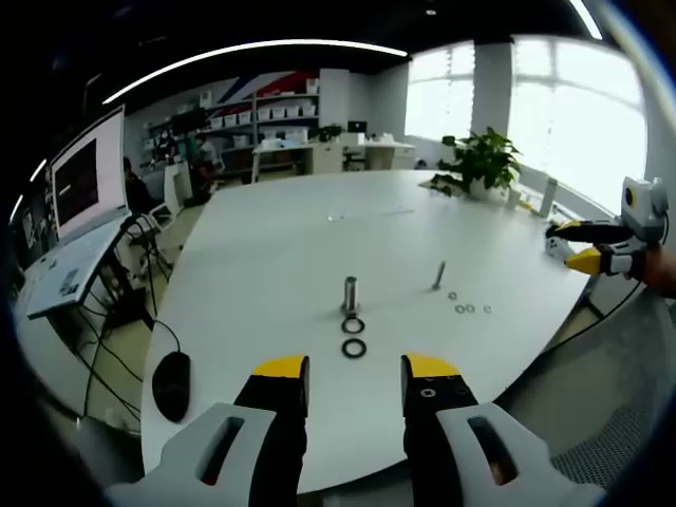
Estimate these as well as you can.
Q: Looking at this photo, what's the depth of pixel (531,316)?
A: About 1.1 feet from the camera.
Q: Who is nearer to the camera, pixel (193,151) or pixel (335,417)?
A: Pixel (335,417) is closer.
Q: I need to know if pixel (402,163) is closer than 20 feet to the camera.
A: Yes
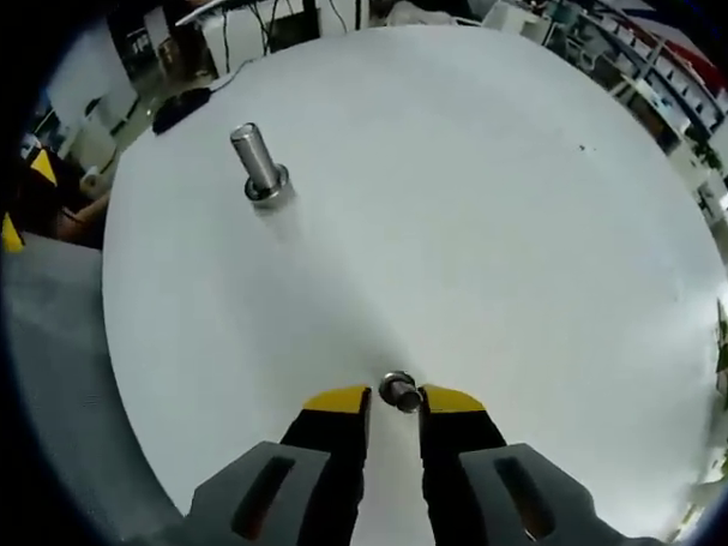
Q: Looking at this photo, what's the depth of pixel (548,183)?
A: About 0.6 feet from the camera.
Q: Who is nearer to the camera, pixel (524,345) or pixel (354,217)?
A: Pixel (524,345) is closer.
Q: I need to know if pixel (310,255) is closer than 0.37 feet to the camera.
A: No
